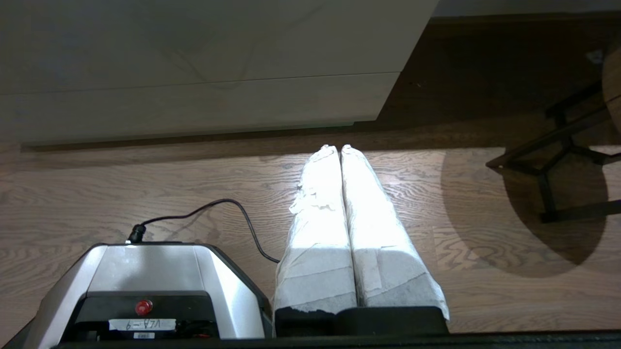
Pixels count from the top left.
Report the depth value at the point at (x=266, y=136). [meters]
About 0.968 meters from the camera.
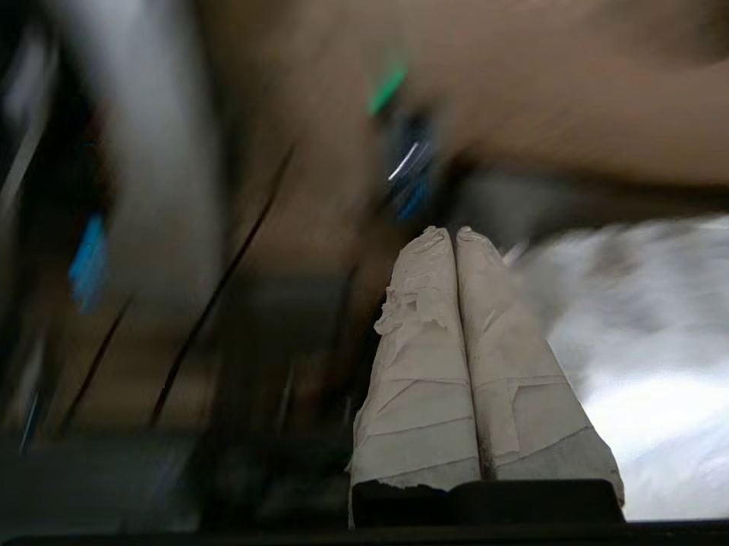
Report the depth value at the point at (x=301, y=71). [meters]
About 0.787 meters from the camera.
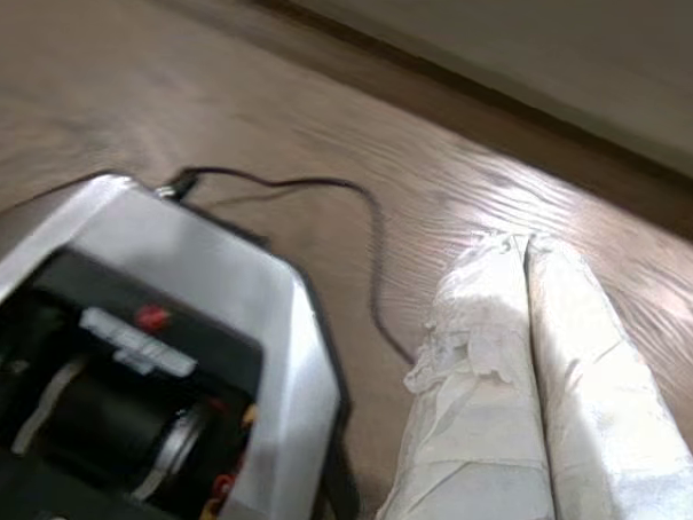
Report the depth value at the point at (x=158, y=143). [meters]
About 1.124 meters from the camera.
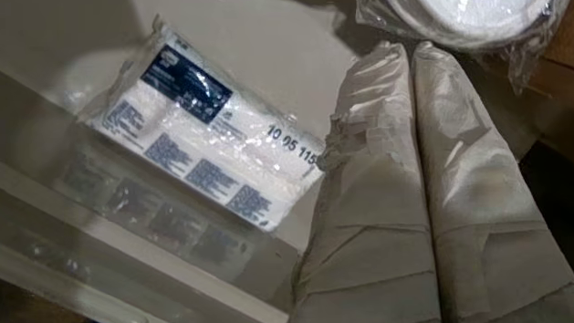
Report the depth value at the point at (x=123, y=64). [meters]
About 0.519 meters from the camera.
